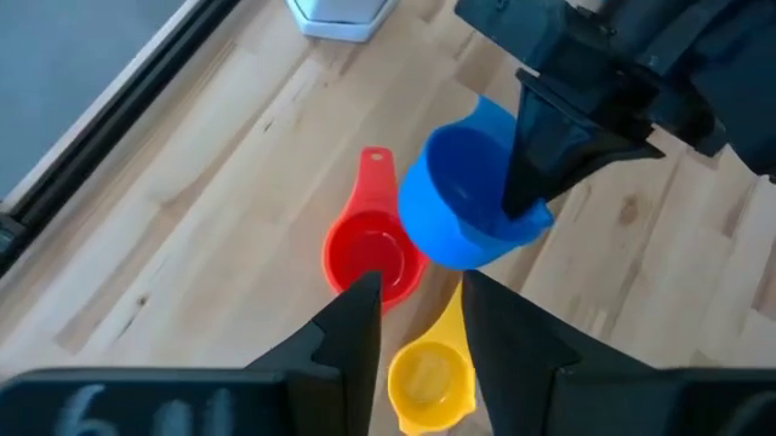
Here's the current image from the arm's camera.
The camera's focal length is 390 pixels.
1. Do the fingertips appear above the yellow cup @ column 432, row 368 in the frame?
yes
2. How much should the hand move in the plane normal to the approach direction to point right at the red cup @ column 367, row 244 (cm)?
left: 3.2 centimetres / down: 8.8 centimetres
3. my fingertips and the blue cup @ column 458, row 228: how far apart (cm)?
approx. 7.6 centimetres
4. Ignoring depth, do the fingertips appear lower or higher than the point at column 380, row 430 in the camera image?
higher
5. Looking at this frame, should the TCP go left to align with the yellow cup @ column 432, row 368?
no
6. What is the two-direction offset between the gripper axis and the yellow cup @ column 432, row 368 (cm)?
right: 2.7 centimetres / down: 19.2 centimetres
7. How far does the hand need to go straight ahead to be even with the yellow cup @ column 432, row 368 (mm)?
approx. 193 millimetres
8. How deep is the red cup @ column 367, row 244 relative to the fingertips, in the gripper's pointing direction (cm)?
approx. 23.7 centimetres
